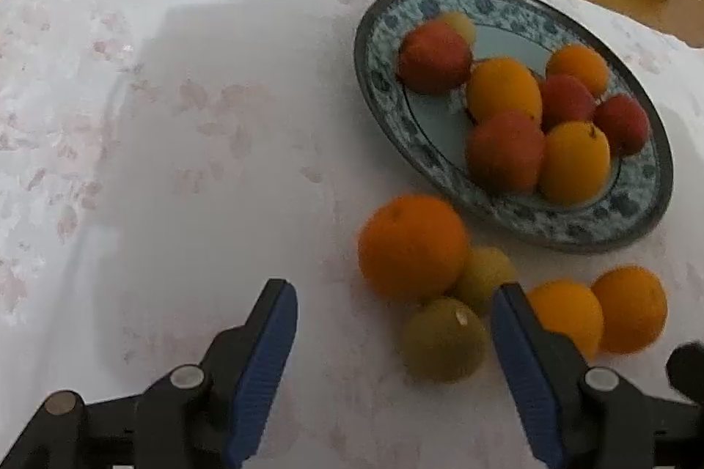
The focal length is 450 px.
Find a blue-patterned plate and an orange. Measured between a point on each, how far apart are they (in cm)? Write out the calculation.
Blue-patterned plate: pixel (427, 129), depth ≈ 19.1 cm
Orange: pixel (415, 245), depth ≈ 13.3 cm
Difference in the image plane ≈ 4.1 cm
Depth difference = 19.1 - 13.3 = 5.8 cm
Total distance = √(difference in the image plane² + depth difference²) = √(4.1² + 5.8²) = 7.1 cm
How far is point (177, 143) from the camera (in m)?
0.16
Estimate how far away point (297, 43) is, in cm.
20.9
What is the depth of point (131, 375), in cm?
11.2
